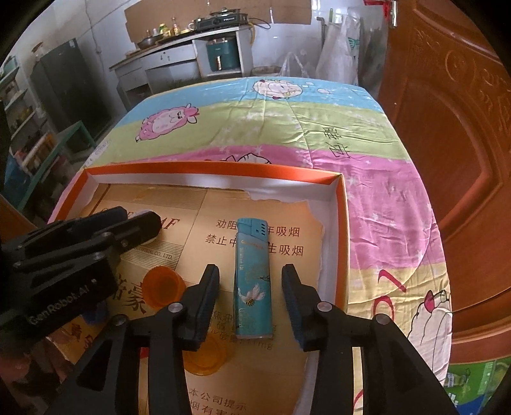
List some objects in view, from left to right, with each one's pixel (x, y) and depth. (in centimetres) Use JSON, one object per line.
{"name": "orange plastic cap", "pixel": [162, 286], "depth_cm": 11.7}
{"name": "white kitchen cabinet", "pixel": [178, 62], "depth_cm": 118.8}
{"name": "orange plastic cap", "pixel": [211, 355], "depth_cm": 9.5}
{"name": "blue lighter", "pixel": [252, 302], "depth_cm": 10.7}
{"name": "white plastic bag", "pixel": [292, 66], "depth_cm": 80.4}

